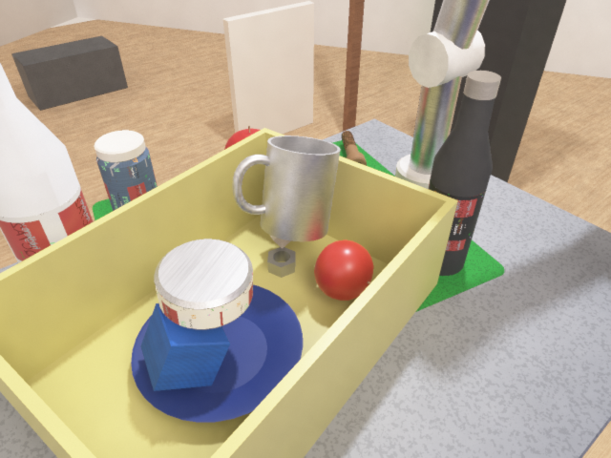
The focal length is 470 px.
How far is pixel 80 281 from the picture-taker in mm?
448

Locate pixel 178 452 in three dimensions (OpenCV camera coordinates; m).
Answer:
(-0.107, 0.187, 0.390)

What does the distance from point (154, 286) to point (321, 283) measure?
0.634ft

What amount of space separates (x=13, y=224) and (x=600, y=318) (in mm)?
592

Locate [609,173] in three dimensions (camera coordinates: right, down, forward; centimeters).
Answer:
(151.2, -27.8, 231.9)

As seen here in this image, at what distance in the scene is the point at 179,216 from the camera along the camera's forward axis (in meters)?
0.520

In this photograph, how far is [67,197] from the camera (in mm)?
418

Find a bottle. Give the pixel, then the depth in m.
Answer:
(466, 165), 0.465 m

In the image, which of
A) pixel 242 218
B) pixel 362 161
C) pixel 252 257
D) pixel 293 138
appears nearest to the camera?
pixel 293 138

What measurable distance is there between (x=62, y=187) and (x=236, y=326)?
213mm

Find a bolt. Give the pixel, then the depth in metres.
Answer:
(352, 148), 0.743 metres

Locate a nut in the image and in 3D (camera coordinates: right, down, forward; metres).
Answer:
(281, 257), at (-0.030, 0.034, 0.568)

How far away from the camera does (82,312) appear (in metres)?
0.464

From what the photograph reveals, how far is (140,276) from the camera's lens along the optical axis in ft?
1.670

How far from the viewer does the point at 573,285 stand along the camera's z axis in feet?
1.784

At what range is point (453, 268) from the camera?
55.0cm

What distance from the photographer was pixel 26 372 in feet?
1.440

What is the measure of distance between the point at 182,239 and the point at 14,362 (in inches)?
7.91

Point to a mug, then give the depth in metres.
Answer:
(293, 187), 0.474 metres

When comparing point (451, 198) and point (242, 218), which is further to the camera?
point (242, 218)

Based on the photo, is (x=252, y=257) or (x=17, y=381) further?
(x=252, y=257)
